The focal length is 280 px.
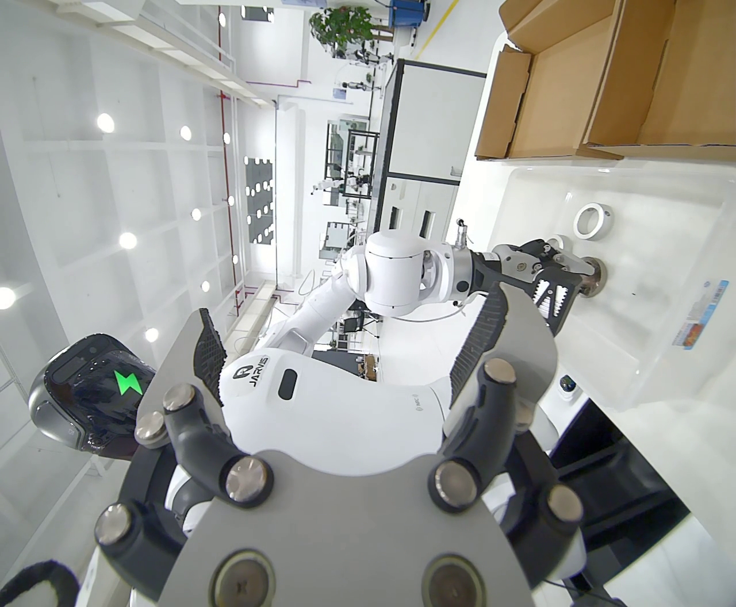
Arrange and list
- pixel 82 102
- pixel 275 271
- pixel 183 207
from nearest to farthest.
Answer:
pixel 82 102
pixel 183 207
pixel 275 271

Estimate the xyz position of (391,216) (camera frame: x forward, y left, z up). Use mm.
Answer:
(1080, -155, 306)

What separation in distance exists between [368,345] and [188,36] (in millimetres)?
6113

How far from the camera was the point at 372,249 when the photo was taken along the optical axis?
13.31 inches

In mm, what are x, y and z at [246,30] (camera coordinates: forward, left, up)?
(5191, 2046, 5274)

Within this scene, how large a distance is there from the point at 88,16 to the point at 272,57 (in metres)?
3.483

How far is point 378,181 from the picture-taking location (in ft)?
3.596

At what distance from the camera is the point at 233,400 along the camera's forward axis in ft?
1.339

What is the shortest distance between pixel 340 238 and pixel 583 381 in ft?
20.138

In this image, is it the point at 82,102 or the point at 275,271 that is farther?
the point at 275,271

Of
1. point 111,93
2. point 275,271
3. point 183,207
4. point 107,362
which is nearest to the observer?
point 107,362

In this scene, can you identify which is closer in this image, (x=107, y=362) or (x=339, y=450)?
(x=339, y=450)

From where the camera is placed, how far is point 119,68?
3.401 metres

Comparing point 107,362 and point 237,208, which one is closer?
point 107,362

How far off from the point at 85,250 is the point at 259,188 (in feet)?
12.103

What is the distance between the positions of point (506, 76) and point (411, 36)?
448.0 cm

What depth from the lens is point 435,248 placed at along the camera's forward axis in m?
0.339

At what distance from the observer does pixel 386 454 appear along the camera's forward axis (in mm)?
392

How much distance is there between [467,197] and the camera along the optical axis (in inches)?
30.83

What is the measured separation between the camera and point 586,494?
0.641 meters

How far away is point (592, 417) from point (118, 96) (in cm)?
552.8

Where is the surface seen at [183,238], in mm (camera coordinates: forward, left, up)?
(4982, 3037, 1028)

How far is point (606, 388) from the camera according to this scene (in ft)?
1.042
